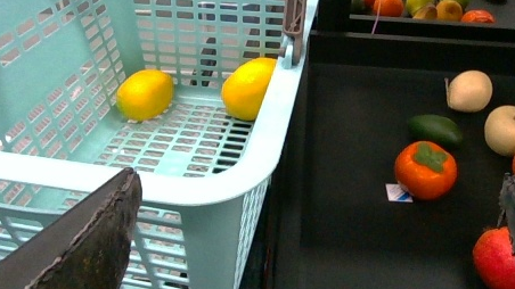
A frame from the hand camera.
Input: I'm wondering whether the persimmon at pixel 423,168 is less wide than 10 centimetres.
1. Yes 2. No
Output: 1
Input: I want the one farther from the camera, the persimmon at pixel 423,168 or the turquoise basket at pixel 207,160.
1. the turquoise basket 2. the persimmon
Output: 2
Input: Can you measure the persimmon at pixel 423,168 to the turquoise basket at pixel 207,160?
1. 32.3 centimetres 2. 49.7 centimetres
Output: 1
